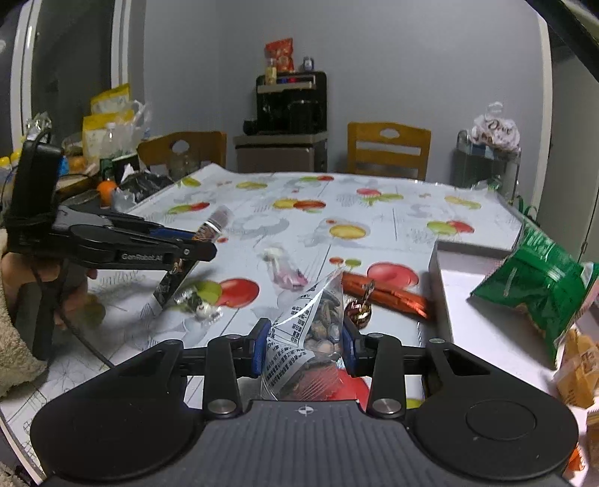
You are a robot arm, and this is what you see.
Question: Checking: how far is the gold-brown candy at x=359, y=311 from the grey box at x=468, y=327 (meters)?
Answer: 0.106

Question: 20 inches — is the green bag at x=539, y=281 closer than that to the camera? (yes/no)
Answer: Yes

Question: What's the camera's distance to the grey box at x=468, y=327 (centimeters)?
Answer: 21.9

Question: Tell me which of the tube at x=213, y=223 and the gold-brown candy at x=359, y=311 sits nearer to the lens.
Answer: gold-brown candy

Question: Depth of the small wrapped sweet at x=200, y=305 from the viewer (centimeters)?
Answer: 25.3

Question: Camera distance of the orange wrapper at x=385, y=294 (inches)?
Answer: 10.2

